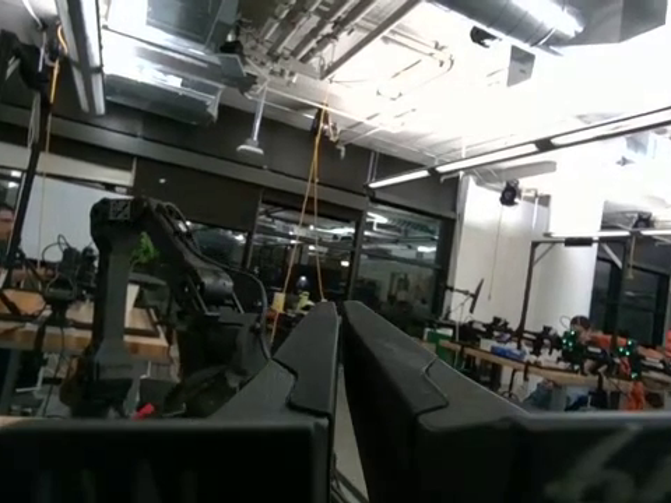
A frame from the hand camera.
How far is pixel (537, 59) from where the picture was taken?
About 286.9 cm.

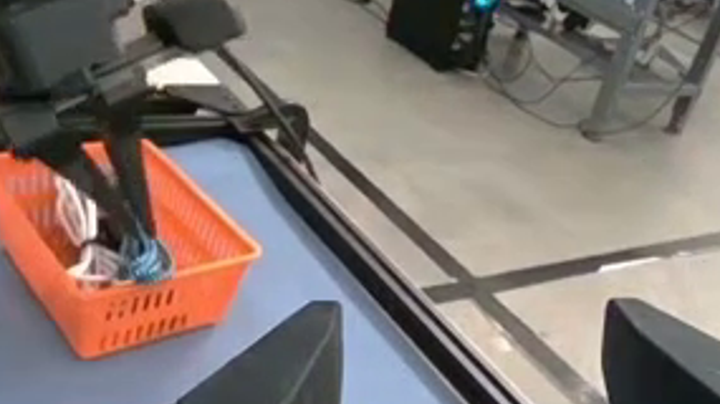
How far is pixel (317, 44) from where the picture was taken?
About 356.9 cm.

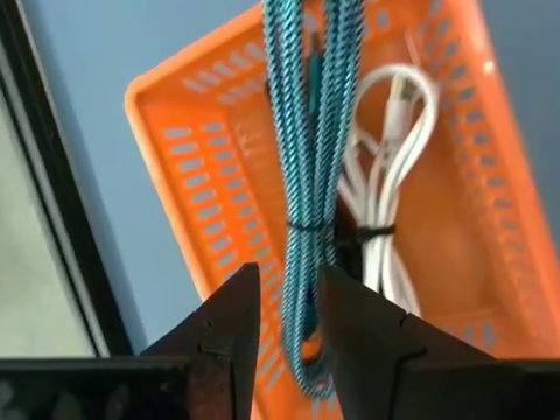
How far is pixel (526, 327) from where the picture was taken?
About 14.1 cm.

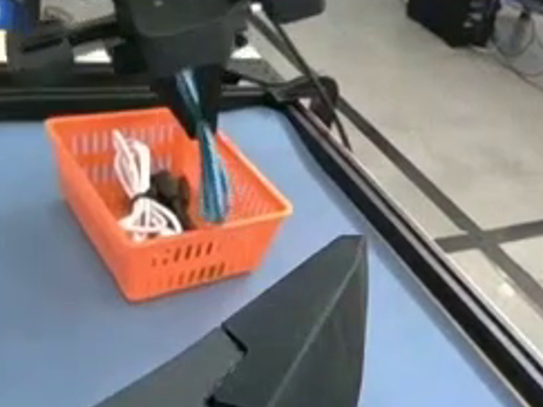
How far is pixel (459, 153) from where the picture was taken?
About 255.1 cm.

